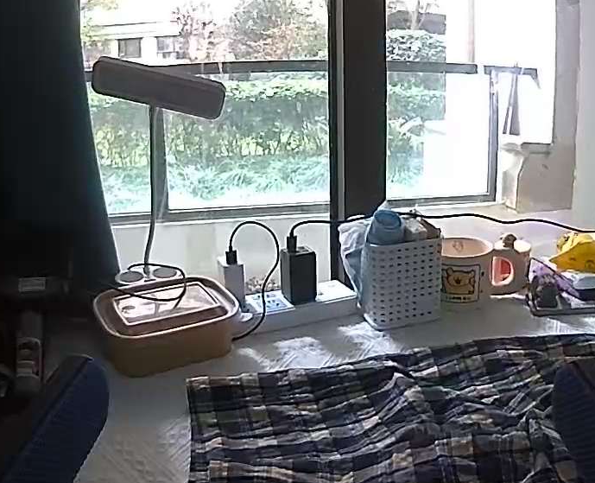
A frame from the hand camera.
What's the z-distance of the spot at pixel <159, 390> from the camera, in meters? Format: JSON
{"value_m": 0.538}
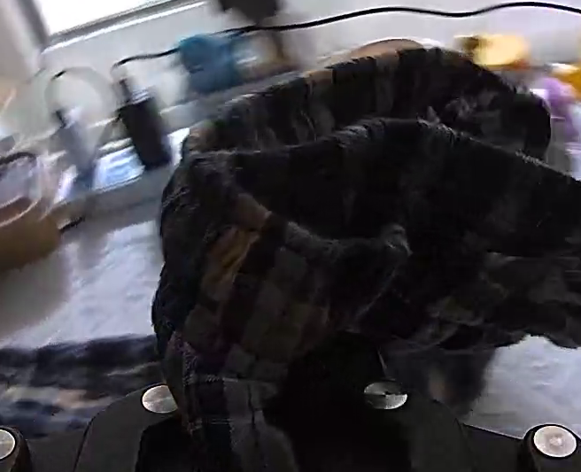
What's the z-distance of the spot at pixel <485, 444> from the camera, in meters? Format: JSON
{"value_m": 0.077}
